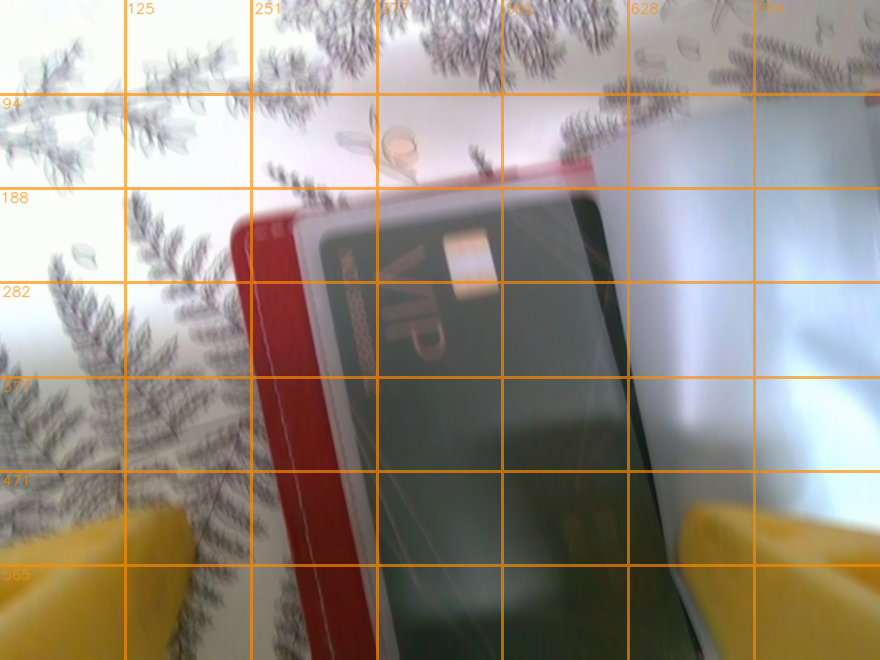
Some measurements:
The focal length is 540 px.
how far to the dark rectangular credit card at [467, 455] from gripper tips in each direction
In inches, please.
0.1 inches to the right; 0.5 inches up; 0.2 inches forward

